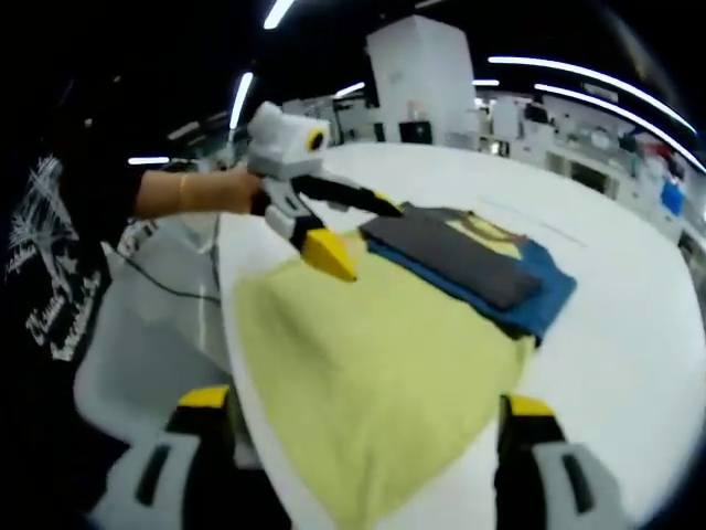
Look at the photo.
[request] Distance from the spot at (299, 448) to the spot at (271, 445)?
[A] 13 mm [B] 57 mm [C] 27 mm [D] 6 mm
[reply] C
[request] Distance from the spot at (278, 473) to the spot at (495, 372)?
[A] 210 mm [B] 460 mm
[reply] A
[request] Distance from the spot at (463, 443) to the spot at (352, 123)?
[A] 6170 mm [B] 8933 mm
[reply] A
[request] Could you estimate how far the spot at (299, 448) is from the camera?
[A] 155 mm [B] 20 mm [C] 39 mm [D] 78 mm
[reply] A
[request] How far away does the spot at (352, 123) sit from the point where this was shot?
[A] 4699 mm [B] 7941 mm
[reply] A
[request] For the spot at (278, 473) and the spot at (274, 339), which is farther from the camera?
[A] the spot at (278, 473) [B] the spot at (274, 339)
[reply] B
